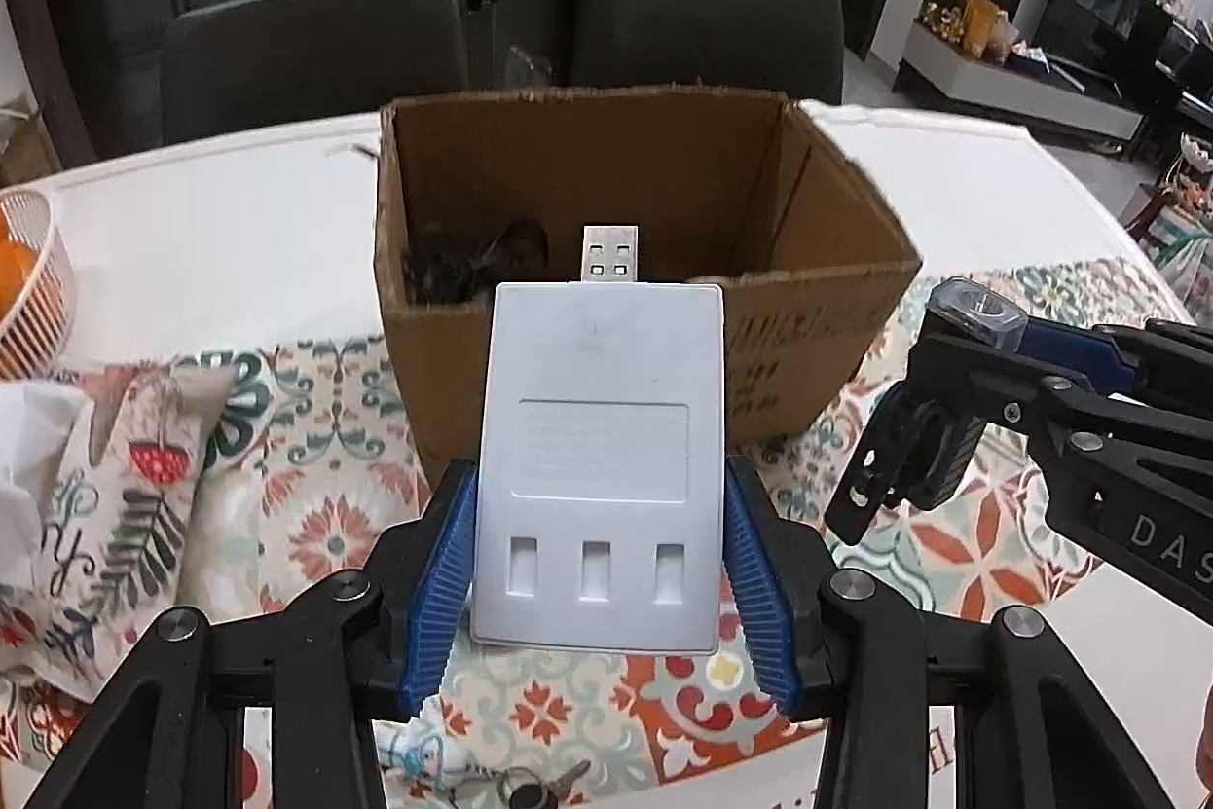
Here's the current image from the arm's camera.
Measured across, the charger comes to 4.7 cm.
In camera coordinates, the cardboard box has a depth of 40.9 cm.
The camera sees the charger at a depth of 11.0 cm.
